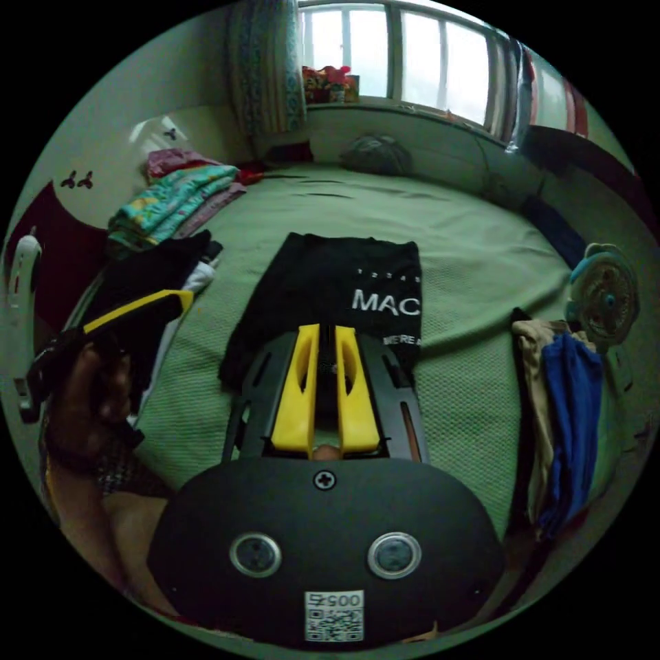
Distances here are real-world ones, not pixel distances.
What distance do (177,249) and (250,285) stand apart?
0.172 metres

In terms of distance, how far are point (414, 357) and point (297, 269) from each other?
23.1 cm

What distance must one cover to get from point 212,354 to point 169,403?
0.112 metres

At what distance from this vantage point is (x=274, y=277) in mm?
305

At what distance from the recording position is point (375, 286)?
0.984 feet

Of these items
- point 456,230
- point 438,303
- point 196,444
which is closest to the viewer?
point 196,444

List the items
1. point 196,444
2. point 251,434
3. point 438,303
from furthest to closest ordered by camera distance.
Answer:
1. point 438,303
2. point 196,444
3. point 251,434

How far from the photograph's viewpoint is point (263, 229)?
1.487 ft

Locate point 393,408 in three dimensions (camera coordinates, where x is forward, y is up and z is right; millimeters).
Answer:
(71, -29, 25)

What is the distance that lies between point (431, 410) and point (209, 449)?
0.968 feet

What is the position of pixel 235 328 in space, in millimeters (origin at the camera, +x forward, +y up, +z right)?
(273, 12, -146)

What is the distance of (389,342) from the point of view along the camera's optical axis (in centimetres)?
24.7

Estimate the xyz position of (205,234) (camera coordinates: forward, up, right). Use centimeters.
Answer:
(32.6, 21.5, -26.8)

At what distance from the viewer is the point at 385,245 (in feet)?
1.173

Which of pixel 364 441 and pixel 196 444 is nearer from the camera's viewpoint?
pixel 364 441

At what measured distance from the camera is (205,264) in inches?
12.69

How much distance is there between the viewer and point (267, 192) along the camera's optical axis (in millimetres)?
661

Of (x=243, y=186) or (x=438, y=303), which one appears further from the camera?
(x=243, y=186)

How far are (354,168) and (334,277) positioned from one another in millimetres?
1023

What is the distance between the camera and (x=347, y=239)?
363 millimetres

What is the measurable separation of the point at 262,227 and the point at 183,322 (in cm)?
33.7

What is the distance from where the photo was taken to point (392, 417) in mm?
68

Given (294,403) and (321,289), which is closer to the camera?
(294,403)
